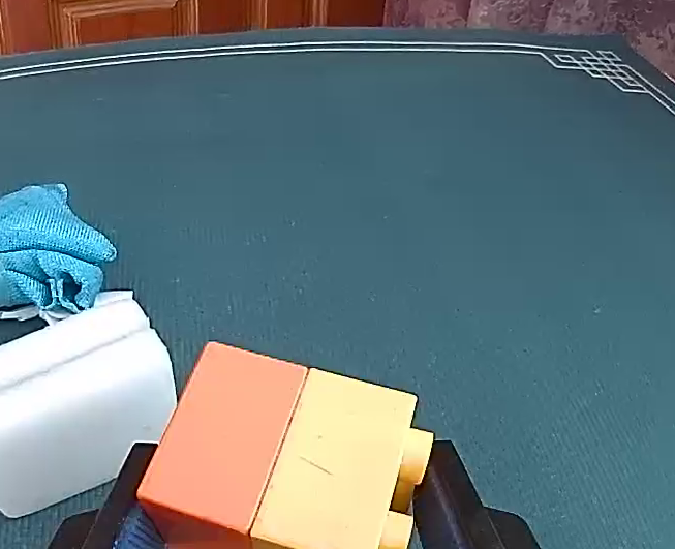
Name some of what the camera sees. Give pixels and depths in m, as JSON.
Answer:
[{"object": "orange-and-yellow block", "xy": [289, 486], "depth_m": 0.094}]

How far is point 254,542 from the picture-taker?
0.09 metres

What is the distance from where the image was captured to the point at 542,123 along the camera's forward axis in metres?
0.37

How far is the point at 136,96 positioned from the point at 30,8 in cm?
46.9

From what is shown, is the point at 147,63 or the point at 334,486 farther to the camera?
the point at 147,63

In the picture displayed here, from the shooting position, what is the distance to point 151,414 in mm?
161

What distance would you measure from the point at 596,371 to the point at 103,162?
0.785ft

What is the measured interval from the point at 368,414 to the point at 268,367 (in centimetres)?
1.9

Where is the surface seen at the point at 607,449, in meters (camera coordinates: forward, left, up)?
(0.197, -0.092, -0.058)

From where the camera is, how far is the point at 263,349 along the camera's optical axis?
216 millimetres

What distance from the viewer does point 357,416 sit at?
0.10m

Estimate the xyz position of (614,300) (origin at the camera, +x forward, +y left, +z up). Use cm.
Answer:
(25.4, -11.9, -1.0)

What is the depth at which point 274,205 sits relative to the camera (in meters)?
0.28

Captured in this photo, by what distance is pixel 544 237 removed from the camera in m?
0.28

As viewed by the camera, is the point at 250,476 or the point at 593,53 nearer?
the point at 250,476

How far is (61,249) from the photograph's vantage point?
7.70 inches

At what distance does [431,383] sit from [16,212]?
0.15 m
